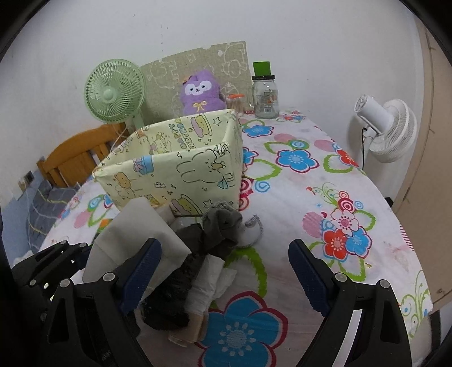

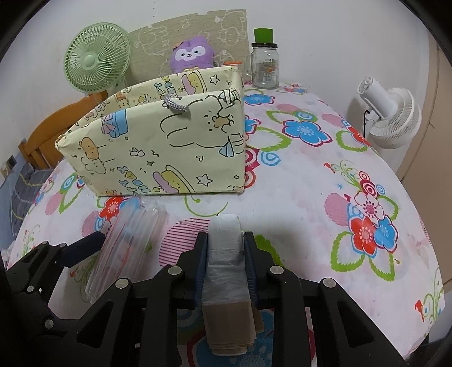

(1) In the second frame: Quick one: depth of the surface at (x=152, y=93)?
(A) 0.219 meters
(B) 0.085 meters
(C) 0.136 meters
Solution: A
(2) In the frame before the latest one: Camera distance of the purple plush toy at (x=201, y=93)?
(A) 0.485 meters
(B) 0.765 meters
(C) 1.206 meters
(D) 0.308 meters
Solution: A
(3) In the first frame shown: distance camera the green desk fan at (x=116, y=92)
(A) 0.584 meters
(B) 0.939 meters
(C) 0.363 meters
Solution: C
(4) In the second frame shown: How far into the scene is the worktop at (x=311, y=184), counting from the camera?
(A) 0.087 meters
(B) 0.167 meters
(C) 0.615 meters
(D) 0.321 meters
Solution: B
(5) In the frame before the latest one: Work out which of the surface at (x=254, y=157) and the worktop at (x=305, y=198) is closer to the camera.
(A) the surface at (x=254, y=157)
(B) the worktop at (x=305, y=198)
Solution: B
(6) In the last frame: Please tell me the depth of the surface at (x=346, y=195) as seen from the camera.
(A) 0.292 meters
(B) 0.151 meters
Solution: B
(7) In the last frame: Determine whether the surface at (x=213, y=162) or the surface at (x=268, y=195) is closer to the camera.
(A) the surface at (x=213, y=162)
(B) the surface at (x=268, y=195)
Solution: A
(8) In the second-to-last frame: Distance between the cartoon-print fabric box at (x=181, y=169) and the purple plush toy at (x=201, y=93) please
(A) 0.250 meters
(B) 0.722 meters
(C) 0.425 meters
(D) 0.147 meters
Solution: C
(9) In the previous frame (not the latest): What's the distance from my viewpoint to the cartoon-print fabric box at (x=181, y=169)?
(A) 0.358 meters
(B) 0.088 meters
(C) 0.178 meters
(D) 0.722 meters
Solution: C
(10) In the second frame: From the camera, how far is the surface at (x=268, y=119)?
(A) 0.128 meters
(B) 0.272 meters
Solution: B
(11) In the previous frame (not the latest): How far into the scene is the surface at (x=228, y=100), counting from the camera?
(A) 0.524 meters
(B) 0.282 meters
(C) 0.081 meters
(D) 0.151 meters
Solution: A
